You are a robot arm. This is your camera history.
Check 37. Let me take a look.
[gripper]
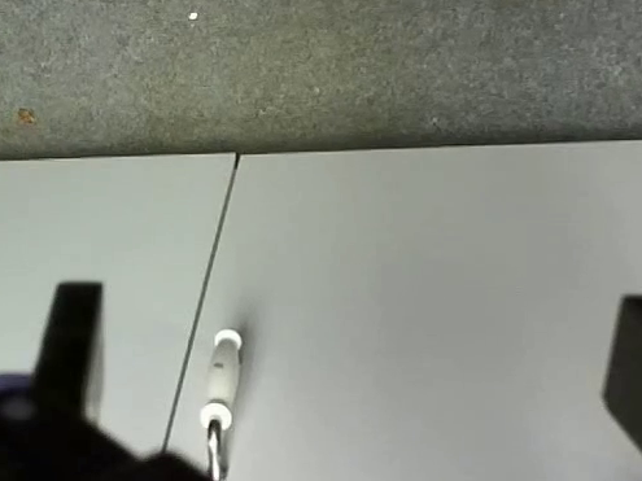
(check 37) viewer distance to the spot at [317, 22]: 1.25 metres.
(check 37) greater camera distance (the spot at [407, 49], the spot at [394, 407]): The spot at [407, 49].
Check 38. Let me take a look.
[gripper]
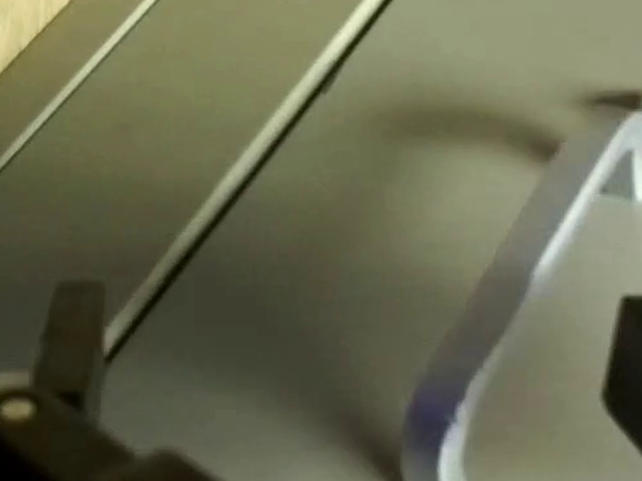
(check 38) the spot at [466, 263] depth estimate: 0.23 metres.
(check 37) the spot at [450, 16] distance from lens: 1.24 metres.
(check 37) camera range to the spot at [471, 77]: 1.27 metres.
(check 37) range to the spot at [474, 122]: 1.29 metres.
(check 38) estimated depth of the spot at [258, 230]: 0.25 metres.
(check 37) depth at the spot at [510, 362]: 0.67 metres.
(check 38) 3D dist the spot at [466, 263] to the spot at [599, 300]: 0.03 metres.
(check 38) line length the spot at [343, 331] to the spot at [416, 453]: 0.05 metres.
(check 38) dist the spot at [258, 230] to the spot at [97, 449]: 0.15 metres.
